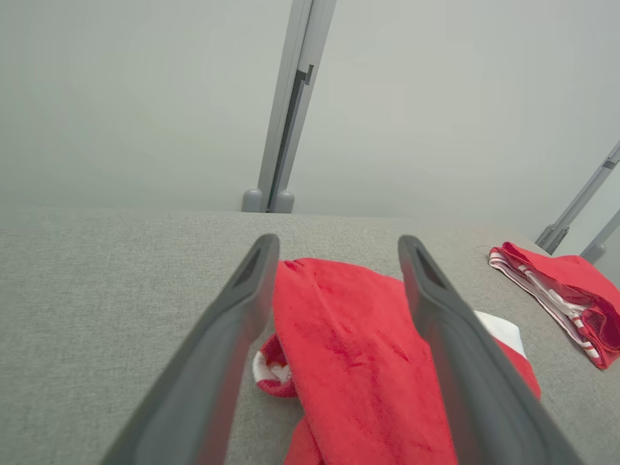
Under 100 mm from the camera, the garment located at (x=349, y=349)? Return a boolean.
false
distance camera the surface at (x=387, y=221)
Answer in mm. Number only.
469
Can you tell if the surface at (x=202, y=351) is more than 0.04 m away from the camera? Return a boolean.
true
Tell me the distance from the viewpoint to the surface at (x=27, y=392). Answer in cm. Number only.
18.5
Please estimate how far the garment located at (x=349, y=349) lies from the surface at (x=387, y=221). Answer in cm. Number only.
33.2
